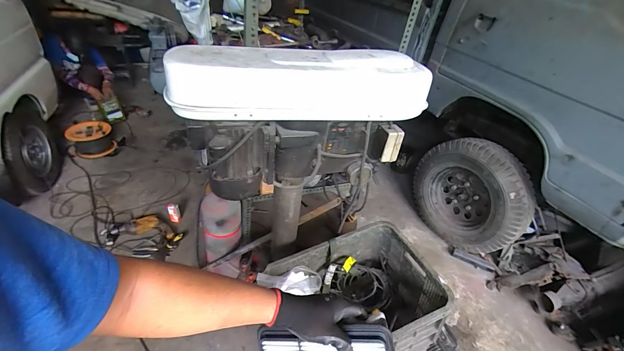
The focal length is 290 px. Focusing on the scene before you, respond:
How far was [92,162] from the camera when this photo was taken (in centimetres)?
215.7

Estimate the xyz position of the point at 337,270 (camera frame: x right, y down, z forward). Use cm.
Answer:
(8.9, 33.4, 102.4)

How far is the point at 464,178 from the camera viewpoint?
1763 mm

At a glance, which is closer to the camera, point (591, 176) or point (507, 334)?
point (591, 176)

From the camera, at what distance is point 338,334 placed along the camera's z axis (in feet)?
1.47

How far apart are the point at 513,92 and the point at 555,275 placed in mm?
979

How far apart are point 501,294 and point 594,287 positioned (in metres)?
0.41

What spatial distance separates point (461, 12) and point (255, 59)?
1.35 m

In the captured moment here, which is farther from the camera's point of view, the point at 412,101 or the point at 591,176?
the point at 591,176

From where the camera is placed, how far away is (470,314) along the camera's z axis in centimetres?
152.4

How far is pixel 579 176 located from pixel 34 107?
279.6cm

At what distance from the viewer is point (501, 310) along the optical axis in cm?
156.2

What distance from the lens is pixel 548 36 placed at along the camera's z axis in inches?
48.99

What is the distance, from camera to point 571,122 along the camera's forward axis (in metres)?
1.26

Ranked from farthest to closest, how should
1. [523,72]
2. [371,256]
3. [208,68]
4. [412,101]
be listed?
[523,72] → [371,256] → [412,101] → [208,68]

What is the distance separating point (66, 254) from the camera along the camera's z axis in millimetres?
243

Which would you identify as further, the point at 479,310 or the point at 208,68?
the point at 479,310

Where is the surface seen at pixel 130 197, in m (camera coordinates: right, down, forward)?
(-1.178, 0.141, 1.895)

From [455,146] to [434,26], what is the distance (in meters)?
0.72

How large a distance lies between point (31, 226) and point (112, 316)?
16.5 cm

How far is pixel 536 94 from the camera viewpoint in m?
1.32

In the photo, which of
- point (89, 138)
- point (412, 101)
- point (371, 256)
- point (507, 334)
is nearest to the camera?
point (412, 101)

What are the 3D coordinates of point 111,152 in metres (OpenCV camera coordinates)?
(-1.547, -0.178, 2.258)
